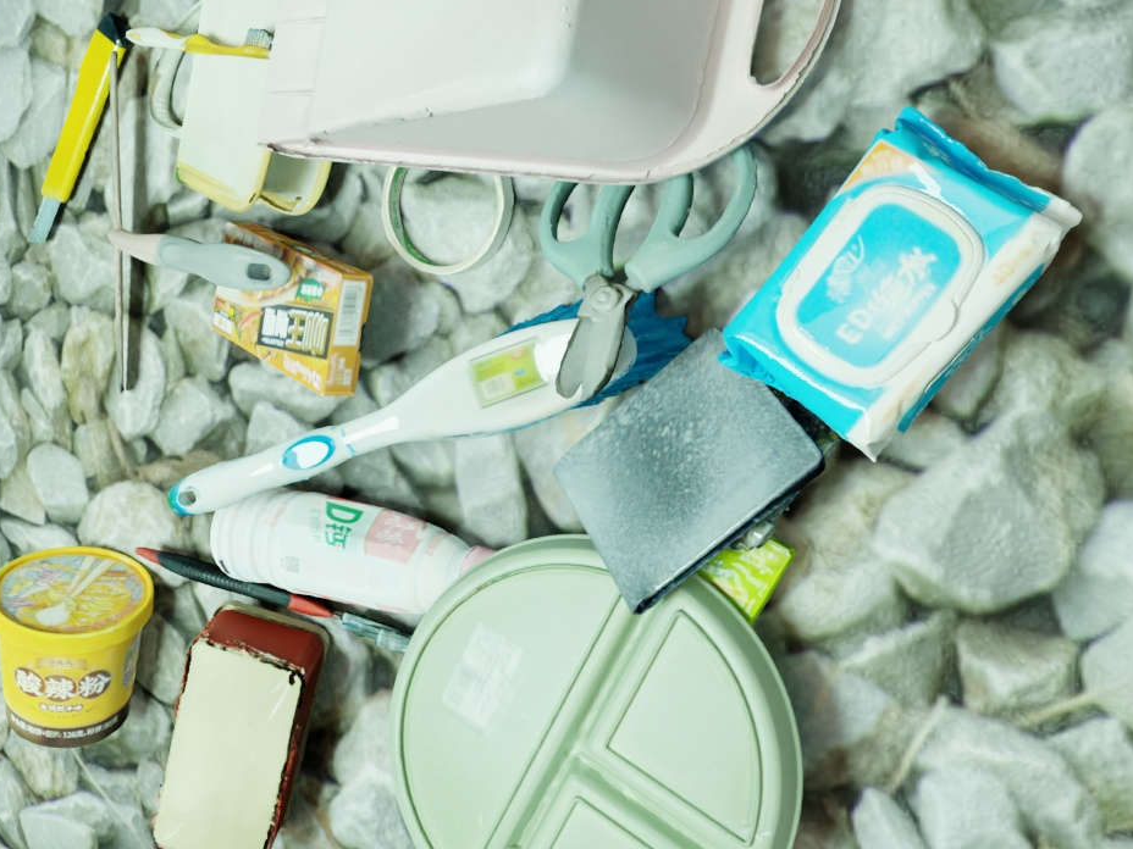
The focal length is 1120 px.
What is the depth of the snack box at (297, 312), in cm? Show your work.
Edge pixels: (227, 223), (353, 394)
Physical size across the line of sight ≈ 13.4 cm
Size in the image = sqrt((353 - 227)^2 + (394 - 223)^2) = 212 px
Distance = focal length * physical size / size in the image = 1120 * 13.4 / 212 = 70.8 cm
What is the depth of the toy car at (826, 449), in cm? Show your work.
Edge pixels: (783, 393), (742, 551)
Physical size across the line of sight ≈ 8.2 cm
Size in the image = sqrt((783 - 742)^2 + (551 - 393)^2) = 163 px
Distance = focal length * physical size / size in the image = 1120 * 8.2 / 163 = 56.3 cm
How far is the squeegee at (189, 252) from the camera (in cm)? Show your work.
Edge pixels: (118, 60), (118, 384)
Physical size across the line of sight ≈ 20.8 cm
Size in the image = 384 - 60 = 324 px
Distance = focal length * physical size / size in the image = 1120 * 20.8 / 324 = 71.9 cm
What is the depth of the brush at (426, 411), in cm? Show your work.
Edge pixels: (168, 497), (681, 319)
Physical size across the line of sight ≈ 31.2 cm
Size in the image = sqrt((681 - 168)^2 + (497 - 319)^2) = 543 px
Distance = focal length * physical size / size in the image = 1120 * 31.2 / 543 = 64.4 cm
